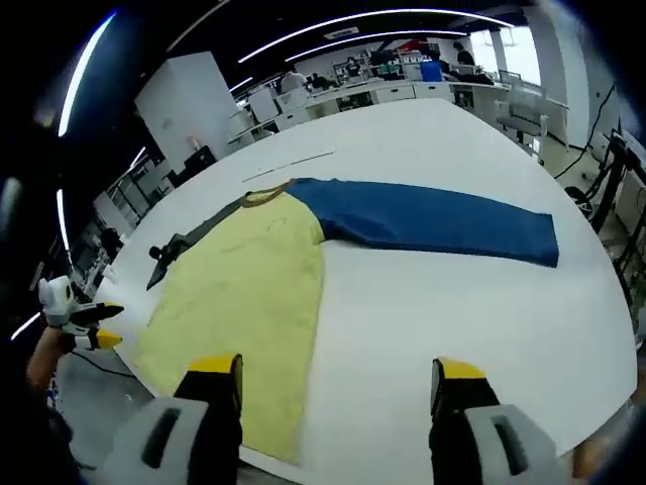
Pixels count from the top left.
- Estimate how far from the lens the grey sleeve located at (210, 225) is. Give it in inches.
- 17.1 inches
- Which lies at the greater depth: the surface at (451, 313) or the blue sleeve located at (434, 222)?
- the blue sleeve located at (434, 222)
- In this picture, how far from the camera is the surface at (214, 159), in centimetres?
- 225.0 centimetres
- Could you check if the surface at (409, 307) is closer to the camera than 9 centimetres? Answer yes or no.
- no
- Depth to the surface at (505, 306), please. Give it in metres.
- 0.138 metres
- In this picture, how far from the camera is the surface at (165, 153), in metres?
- 2.163 metres
